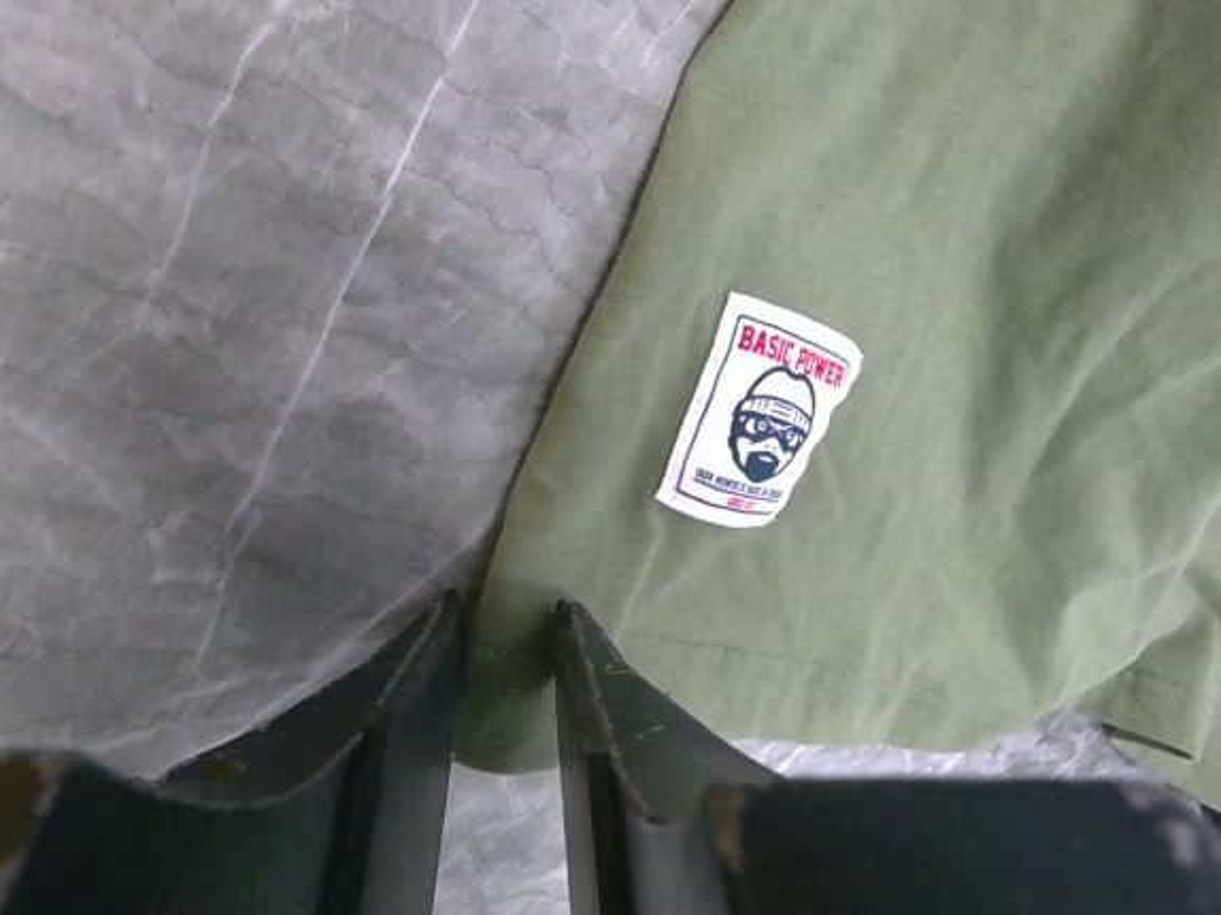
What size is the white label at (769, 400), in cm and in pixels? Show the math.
Physical size ≈ 4.3 cm
Edges: (724, 524), (800, 316)
Size in pixels = √((800 - 724)² + (524 - 316)²) = 221 px
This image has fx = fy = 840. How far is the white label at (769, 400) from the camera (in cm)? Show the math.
Depth = focal length · physical size / size in pixels = 840 · 4.3 / 221 = 16.3 cm
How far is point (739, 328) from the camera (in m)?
0.151
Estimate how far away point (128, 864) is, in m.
0.047
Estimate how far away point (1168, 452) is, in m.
0.223
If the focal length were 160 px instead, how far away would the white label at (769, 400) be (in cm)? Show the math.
Depth = focal length · physical size / size in pixels = 160 · 4.3 / 221 = 3.1 cm
